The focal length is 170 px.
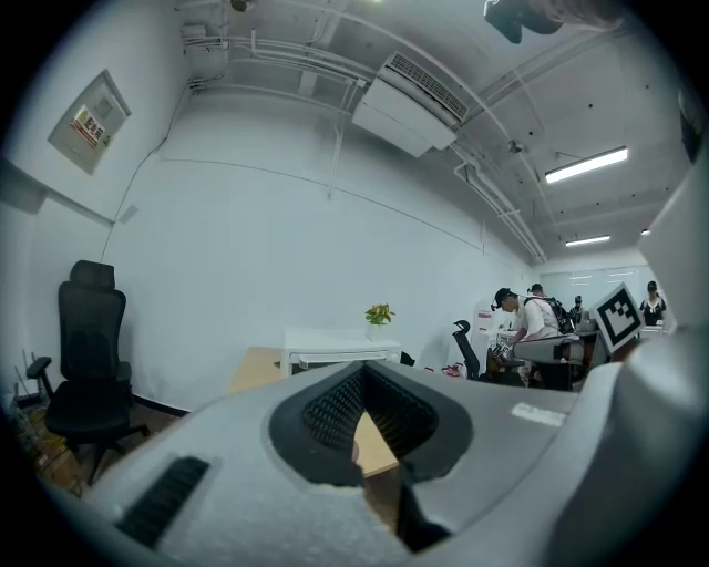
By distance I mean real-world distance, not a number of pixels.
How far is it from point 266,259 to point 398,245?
1.213 m

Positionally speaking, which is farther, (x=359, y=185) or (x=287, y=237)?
(x=359, y=185)

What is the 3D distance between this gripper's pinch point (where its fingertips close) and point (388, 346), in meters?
0.513

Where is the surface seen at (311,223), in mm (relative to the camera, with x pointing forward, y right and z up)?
(1301, -381, 475)

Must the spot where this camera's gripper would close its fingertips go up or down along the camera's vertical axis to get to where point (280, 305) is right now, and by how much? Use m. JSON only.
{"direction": "down", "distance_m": 0.126}

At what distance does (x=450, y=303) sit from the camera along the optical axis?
195.5 cm

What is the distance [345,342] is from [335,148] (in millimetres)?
1692

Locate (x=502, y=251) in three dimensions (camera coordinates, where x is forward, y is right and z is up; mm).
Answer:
(2837, 3003, 610)

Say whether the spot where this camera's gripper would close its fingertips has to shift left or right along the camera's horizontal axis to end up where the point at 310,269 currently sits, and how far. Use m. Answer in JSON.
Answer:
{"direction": "left", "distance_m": 0.382}

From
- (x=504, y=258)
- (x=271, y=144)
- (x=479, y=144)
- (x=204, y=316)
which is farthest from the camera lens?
(x=504, y=258)

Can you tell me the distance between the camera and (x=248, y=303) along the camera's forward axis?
1.076 metres

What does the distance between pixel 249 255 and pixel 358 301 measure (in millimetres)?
940

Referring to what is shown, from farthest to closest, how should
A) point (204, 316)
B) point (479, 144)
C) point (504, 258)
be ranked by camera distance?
point (504, 258) → point (479, 144) → point (204, 316)

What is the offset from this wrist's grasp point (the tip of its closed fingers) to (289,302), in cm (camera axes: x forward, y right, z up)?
(109.0, -52.5, -11.1)

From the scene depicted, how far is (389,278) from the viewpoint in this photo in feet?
5.188

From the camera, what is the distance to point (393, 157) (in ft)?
5.611

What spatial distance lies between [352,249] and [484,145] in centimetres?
253.4

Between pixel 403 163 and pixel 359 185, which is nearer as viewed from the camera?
pixel 359 185

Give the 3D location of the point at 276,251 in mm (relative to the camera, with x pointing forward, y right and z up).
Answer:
(1178, -618, 220)

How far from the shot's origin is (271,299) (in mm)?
1148

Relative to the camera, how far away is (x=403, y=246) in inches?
66.00

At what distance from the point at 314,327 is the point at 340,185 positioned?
127.3 cm

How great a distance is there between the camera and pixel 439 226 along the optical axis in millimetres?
1945

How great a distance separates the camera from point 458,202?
2.195m

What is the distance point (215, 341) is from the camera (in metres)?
0.950

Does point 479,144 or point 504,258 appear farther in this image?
point 504,258

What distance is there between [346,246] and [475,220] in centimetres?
240.5
